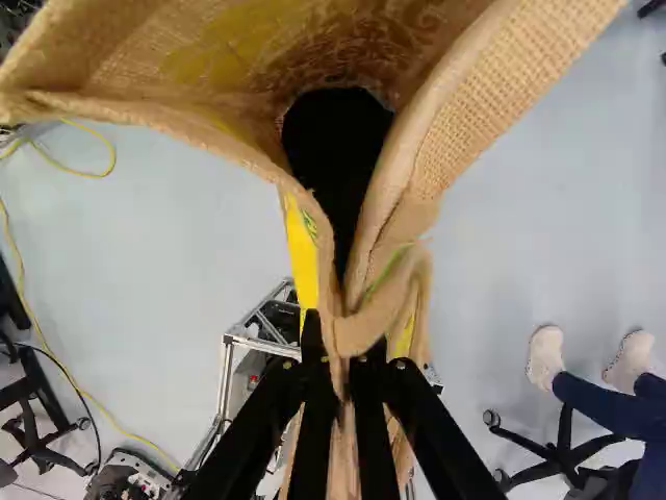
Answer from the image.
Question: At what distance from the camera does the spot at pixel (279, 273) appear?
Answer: 116.4 centimeters

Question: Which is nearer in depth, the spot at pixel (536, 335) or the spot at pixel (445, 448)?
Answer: The spot at pixel (445, 448)

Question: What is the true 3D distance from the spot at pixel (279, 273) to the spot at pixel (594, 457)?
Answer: 182.0 centimeters

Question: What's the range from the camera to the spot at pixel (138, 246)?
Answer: 119.5 centimeters

